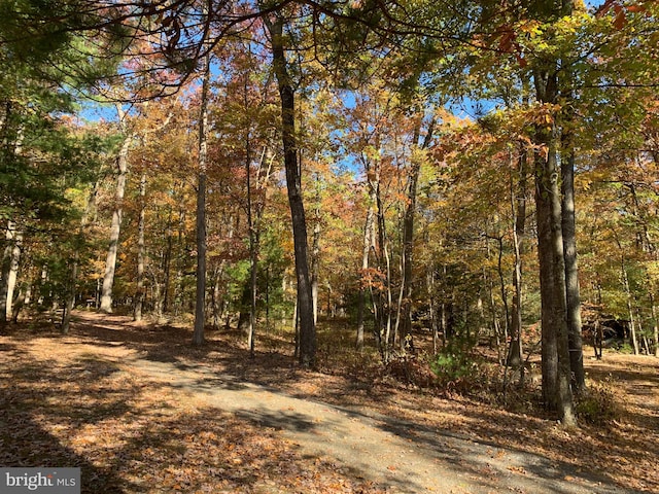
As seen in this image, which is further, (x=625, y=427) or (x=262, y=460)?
(x=625, y=427)

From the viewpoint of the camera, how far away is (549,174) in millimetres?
7441

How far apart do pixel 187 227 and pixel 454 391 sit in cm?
1683

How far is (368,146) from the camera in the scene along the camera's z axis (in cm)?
1074

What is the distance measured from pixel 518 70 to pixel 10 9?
7.57 metres

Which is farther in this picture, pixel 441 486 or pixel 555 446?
pixel 555 446

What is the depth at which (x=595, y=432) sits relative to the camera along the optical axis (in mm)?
7320

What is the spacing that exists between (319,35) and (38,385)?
23.9 ft

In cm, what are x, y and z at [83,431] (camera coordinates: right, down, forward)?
(-307, 231, 466)

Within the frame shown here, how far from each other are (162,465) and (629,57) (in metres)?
8.06

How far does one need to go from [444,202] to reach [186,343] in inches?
419

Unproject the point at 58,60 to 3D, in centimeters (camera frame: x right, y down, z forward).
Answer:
(-273, -188, 376)

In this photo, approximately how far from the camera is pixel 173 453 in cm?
450

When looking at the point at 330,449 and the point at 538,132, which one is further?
the point at 538,132

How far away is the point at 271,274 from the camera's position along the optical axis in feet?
56.1

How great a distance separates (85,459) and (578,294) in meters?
10.9

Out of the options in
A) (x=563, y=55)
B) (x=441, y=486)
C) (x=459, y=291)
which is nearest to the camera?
(x=441, y=486)

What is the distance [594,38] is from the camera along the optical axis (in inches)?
231

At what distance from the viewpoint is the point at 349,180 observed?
1494 cm

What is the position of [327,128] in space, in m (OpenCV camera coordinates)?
(-0.05, -3.78, 11.89)

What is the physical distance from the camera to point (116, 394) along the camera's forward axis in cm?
647

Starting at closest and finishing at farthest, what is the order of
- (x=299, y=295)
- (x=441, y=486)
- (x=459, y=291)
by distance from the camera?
(x=441, y=486)
(x=299, y=295)
(x=459, y=291)

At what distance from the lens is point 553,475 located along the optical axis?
17.4ft
